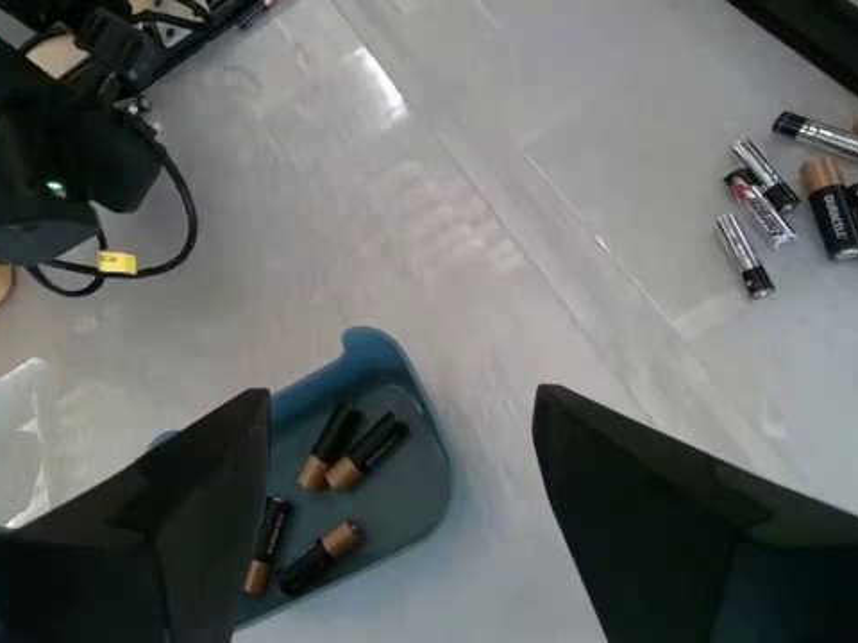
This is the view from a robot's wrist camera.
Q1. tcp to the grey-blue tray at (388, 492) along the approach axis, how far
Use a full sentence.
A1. Looking down the gripper's axis, the fingertips are behind the grey-blue tray at (388, 492) by 15.5 cm.

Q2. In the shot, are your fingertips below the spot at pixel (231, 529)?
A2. No.

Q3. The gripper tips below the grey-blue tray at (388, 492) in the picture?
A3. No.

